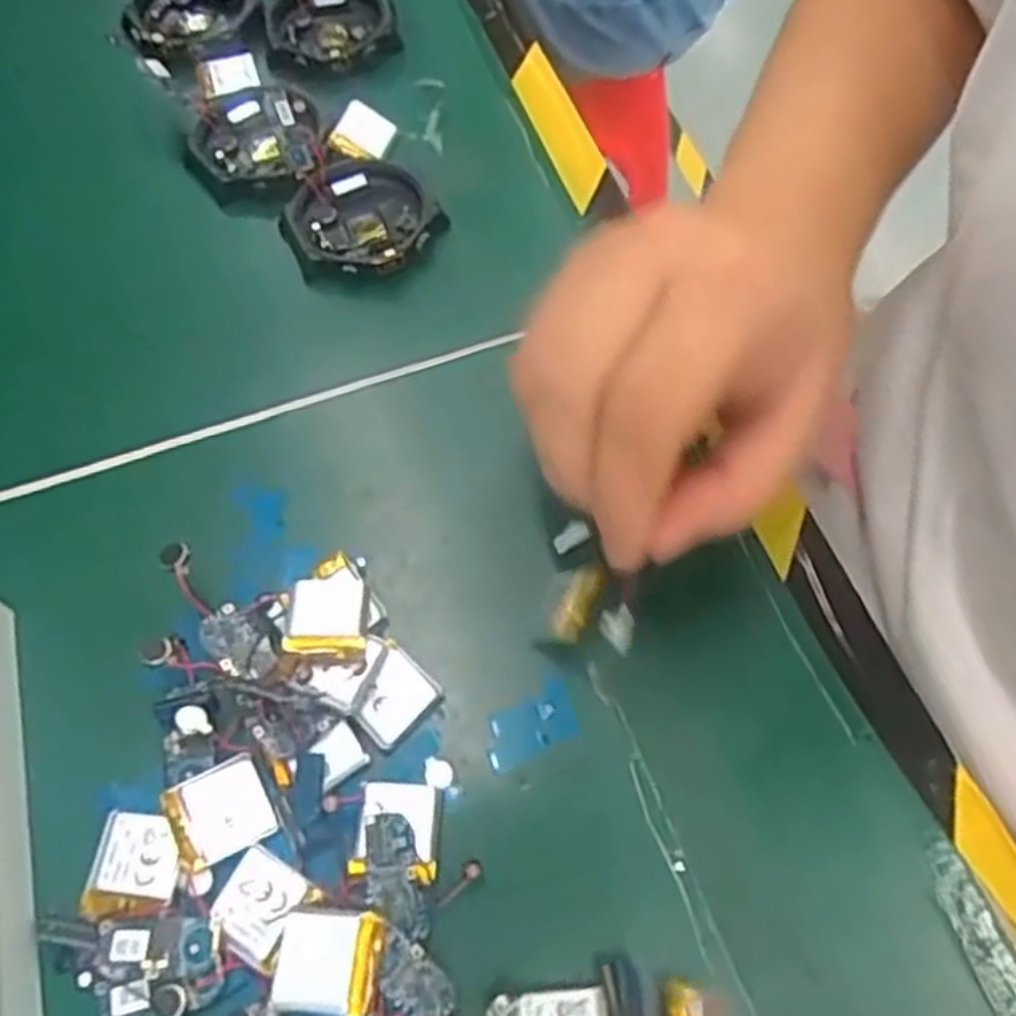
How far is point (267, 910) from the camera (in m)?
0.22
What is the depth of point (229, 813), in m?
0.23
